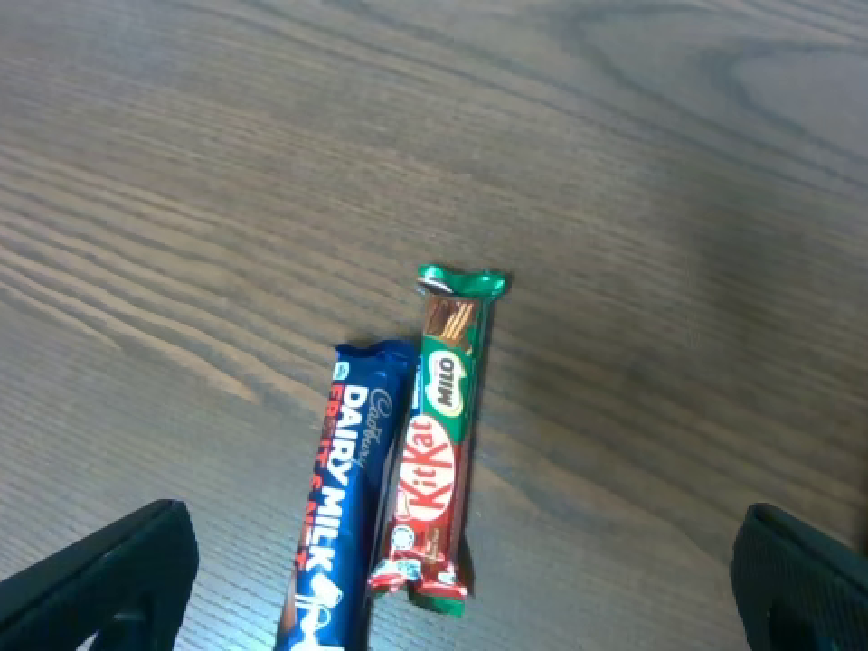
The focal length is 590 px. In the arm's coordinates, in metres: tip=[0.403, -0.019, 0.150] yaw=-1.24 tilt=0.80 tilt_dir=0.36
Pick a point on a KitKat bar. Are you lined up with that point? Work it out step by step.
KitKat bar: pixel (424, 532)
Going straight down, the gripper lands at: (465, 533)
Gap right in the picture ≈ -0.016 m
Gap up in the picture ≈ 0.000 m
Picture right, in the arm's axes = (cos(yaw), sin(yaw)) = (cos(-1.24), sin(-1.24)) = (0.325, -0.946)
Picture up, in the arm's axes = (-sin(yaw), cos(yaw)) = (0.946, 0.325)
Move = gap right × picture right + gap up × picture up = -0.016 × (0.325, -0.946) + 0.000 × (0.946, 0.325) = (-0.005, 0.015) m
Target = tip + move = (0.403, -0.019) + (-0.005, 0.015) = (0.398, -0.004) m
Distance to move = √((-0.005)² + 0.015²) = 0.016 m
Lined up (within 0.02 m)? 0.016 < 0.02, so yes
